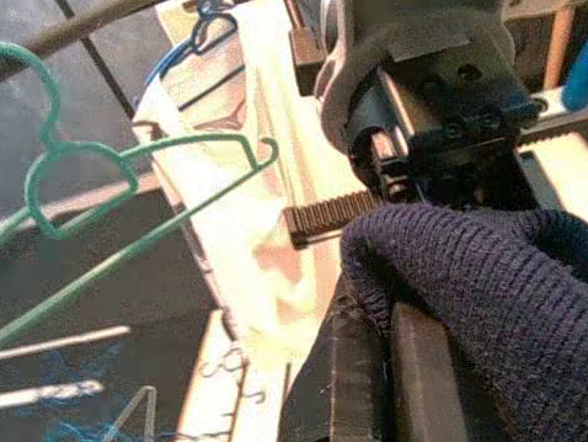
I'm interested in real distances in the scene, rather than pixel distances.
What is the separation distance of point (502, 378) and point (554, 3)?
20.0 cm

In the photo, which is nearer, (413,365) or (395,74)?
(413,365)

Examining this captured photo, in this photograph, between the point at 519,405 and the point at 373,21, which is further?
the point at 373,21

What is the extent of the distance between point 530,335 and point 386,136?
0.274 ft

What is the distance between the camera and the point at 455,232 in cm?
7.2

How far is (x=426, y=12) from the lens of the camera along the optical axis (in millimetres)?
143

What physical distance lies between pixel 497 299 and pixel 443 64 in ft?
0.305

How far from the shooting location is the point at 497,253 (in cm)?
6.6

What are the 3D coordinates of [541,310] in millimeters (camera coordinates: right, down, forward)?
(31, 11, 60)

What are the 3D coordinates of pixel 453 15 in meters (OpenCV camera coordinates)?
(0.046, -0.060, 0.145)

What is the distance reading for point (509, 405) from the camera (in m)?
0.059

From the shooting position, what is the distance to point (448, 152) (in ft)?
0.417

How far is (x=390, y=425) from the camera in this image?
62 millimetres

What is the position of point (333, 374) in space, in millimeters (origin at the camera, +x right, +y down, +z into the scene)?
(5, 21, 66)

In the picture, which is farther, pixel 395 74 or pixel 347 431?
pixel 395 74

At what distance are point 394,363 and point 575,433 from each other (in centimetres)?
2.3

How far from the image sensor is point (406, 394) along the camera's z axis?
0.062 meters

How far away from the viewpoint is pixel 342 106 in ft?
0.519

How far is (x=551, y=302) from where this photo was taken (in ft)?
0.197

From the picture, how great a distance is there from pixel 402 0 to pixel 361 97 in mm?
28
